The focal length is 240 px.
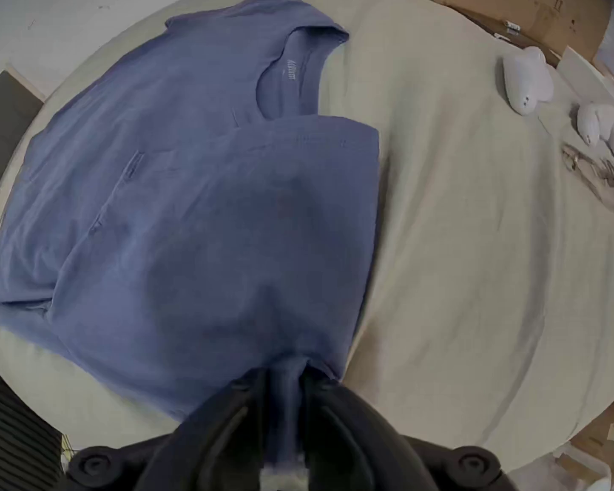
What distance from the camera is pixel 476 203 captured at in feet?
0.388

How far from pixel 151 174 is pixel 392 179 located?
0.518 feet

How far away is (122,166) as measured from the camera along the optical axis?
0.501 feet

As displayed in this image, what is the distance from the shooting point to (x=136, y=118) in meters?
0.162

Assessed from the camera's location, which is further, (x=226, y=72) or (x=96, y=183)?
(x=226, y=72)

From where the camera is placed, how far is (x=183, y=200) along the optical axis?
132 mm

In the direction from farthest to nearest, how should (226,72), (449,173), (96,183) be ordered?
(226,72), (96,183), (449,173)

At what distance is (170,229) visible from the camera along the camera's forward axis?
12.8 centimetres

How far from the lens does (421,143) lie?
0.131 m

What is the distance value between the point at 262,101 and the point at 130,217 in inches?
5.00

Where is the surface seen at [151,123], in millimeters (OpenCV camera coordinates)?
(-128, -109, 162)

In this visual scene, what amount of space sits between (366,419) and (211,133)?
18.6 cm

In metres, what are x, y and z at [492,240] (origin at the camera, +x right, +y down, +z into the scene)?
(0.104, -0.006, 0.111)

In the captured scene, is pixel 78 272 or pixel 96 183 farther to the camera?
pixel 96 183

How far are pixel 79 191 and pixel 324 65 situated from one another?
9.38 inches

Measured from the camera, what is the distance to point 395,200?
122mm

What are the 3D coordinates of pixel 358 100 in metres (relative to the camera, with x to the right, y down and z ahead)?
(0.037, -0.102, 0.149)

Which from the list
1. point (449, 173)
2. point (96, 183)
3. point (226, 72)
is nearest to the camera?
point (449, 173)

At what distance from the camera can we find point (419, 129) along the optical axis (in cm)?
13.4

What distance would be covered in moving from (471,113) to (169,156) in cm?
22.6

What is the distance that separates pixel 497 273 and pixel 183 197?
186mm

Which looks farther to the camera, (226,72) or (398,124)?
(226,72)

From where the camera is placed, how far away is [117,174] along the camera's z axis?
0.496 ft
